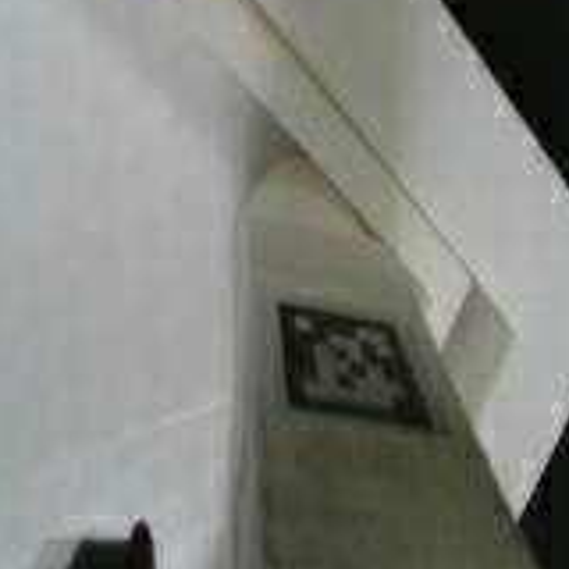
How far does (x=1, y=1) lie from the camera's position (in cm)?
12.7

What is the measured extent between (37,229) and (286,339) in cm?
8.0

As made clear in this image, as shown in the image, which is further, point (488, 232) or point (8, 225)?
point (8, 225)

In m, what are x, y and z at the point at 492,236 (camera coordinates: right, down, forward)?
(0.044, -0.006, 0.117)

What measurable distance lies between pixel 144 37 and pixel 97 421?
0.185 ft

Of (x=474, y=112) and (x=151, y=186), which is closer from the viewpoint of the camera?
(x=474, y=112)

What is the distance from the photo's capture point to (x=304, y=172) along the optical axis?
136 mm

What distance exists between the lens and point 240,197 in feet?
0.456

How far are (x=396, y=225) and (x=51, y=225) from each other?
0.266ft

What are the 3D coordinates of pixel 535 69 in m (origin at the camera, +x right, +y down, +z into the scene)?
(0.065, -0.031, 0.141)

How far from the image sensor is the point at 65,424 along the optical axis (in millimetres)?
148

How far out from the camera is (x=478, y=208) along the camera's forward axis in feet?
0.376

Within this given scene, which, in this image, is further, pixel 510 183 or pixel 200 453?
pixel 200 453

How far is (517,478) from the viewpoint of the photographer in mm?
132

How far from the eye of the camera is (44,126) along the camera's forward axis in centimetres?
13.3

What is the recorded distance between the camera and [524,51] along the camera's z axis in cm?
14.0

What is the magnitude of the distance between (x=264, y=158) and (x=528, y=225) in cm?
6.1

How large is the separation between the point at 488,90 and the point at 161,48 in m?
0.072

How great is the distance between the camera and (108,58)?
0.131m

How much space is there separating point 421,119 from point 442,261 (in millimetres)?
20

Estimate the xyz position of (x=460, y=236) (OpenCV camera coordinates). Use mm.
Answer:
(37, -6, 116)
